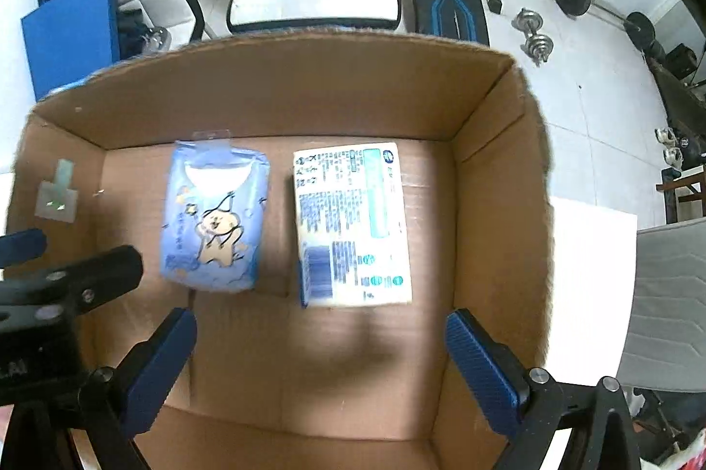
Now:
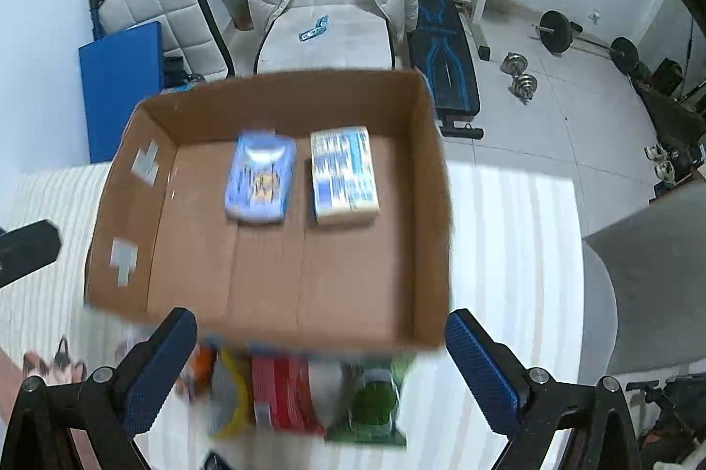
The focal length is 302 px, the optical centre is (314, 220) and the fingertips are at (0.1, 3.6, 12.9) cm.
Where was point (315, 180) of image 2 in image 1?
[303, 242]
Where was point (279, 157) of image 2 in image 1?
[242, 185]
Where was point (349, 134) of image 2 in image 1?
[364, 154]
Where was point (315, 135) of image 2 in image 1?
[302, 154]
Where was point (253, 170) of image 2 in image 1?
[201, 207]
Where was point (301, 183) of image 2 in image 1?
[280, 224]
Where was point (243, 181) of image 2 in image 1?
[186, 226]
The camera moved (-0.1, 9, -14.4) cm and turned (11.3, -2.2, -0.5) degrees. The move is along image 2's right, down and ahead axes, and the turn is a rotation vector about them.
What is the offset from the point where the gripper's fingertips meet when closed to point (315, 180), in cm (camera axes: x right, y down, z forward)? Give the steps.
In image 1: (303, 242)
Lens distortion: small
Corrected for the turn = (303, 242) rotated by (-11.3, 2.2, 0.5) degrees = (314, 303)
Disparity in y = 303 − 180 = 123 px
Pixels from centre = 303 − 220 = 83 px
Depth = (focal length × move down − pixels from centre × move ahead) ÷ disparity = (302 × 9 − 83 × (-14.4)) ÷ 123 = (2718 − (-1195.2)) ÷ 123 = 3913.2 ÷ 123 = 31.8 cm
Right of the camera = (x − centre x) × depth ÷ focal length = (315 − 314) × 31.8 ÷ 302 = 0.1 cm
Down from the camera = (y − centre y) × depth ÷ focal length = (180 − 220) × 31.8 ÷ 302 = -4.2 cm
Offset = (right, down, depth) − fingertips = (0.1, -4.2, 31.8) − (0.1, 3.6, 12.9) = (0.0, -7.8, 18.9) cm
Between the fingers? no
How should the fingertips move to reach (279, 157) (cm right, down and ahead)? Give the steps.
In image 1: (242, 185)
Lens distortion: small
Corrected for the turn = (242, 185) rotated by (-11.3, 2.2, 0.5) degrees = (254, 244)
Disparity in y = 244 − 157 = 87 px
Pixels from centre = 244 − 220 = 24 px
Depth = (focal length × move down − pixels from centre × move ahead) ÷ disparity = (302 × 9 − 24 × (-14.4)) ÷ 87 = (2718 − (-345.6)) ÷ 87 = 3063.6 ÷ 87 = 35.2 cm
Right of the camera ≈ -4.2 cm
Down from the camera ≈ -7.5 cm
Offset = (right, down, depth) − fingertips = (-4.2, -7.5, 35.2) − (0.1, 3.6, 12.9) = (-4.3, -11.1, 22.3) cm
Between the fingers? no
